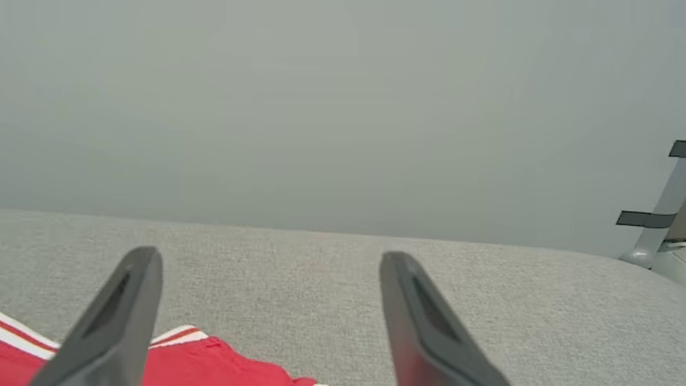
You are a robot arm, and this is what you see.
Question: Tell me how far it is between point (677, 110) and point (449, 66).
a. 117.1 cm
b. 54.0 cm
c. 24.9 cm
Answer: c.

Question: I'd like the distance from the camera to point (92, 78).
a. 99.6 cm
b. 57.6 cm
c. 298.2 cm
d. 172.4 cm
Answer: b.

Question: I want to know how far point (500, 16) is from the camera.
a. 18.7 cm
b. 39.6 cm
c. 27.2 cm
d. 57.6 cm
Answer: d.

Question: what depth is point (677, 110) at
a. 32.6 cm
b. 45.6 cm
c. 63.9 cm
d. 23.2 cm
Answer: c.

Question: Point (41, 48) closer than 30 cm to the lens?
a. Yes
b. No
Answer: b.

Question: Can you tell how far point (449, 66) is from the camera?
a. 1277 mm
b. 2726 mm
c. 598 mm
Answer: c.

